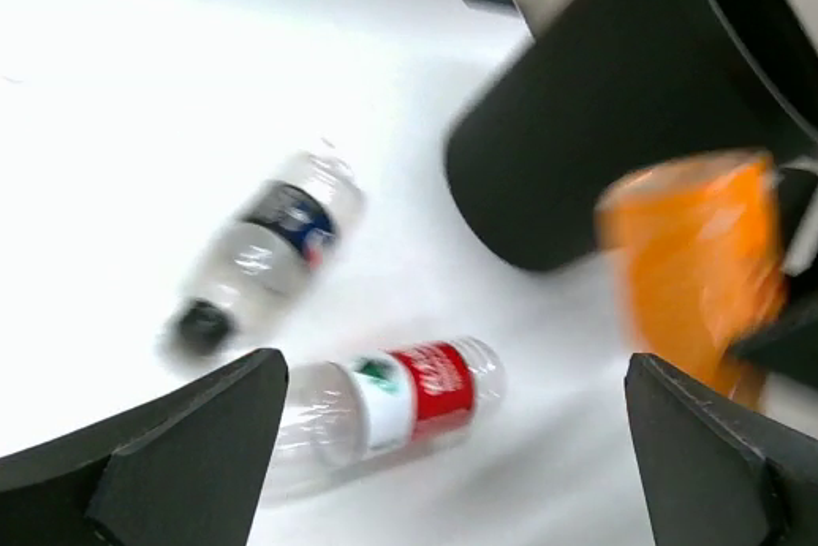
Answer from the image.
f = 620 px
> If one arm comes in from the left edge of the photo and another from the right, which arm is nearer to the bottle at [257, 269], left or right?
left
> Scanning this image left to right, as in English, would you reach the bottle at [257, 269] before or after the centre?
before
